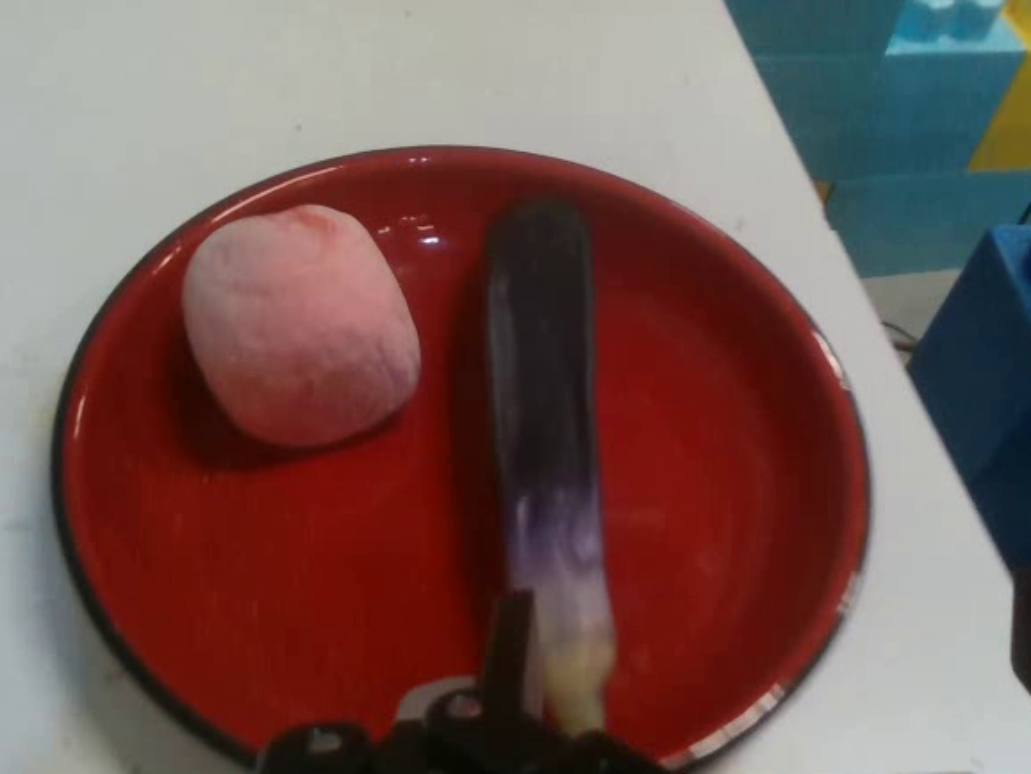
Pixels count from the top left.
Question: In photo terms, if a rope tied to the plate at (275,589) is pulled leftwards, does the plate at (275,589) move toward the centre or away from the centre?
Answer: away from the centre

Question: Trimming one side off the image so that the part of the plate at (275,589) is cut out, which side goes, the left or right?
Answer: left

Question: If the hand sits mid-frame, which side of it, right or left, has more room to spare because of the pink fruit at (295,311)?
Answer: right

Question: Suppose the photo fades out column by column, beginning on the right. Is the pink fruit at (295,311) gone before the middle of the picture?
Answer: no

